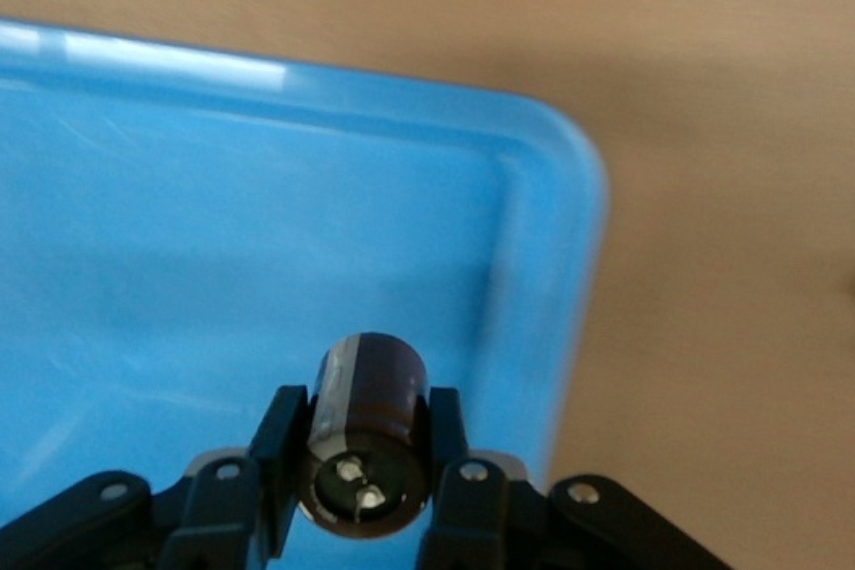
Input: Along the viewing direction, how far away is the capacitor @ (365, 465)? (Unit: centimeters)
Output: Roughly 13.2 cm from the viewpoint.
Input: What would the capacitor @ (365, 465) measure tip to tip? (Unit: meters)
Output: 0.048 m.
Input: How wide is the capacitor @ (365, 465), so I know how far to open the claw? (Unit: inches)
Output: Probably around 1.0 in.
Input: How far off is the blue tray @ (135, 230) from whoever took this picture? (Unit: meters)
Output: Depth: 0.248 m.
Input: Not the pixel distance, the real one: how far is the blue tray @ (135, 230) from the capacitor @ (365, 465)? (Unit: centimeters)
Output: approx 15.9 cm
